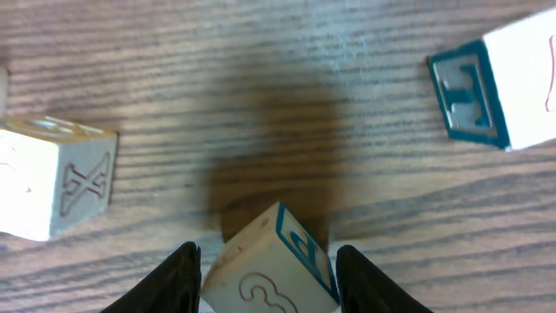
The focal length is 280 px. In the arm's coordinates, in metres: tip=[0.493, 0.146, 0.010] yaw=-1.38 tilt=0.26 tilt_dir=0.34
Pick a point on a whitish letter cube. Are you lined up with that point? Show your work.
Whitish letter cube: at (56, 151)
Spot straight below the gripper: (274, 258)
Gap right in the picture ≈ -0.062 m
Gap up in the picture ≈ 0.037 m
Picture right, in the arm's axes = (cos(yaw), sin(yaw)) = (cos(-1.38), sin(-1.38)) = (0.190, -0.982)
Picture up, in the arm's axes = (-sin(yaw), cos(yaw)) = (0.982, 0.190)
Move = gap right · picture right + gap up · picture up = -0.062 · (0.190, -0.982) + 0.037 · (0.982, 0.190) = (0.025, 0.068) m
Target = tip + move = (0.493, 0.146) + (0.025, 0.068) = (0.518, 0.214) m
Distance to move = √(0.025² + 0.068²) = 0.072 m
Lined up (within 0.02 m)? 0.072 ≥ 0.02, so no
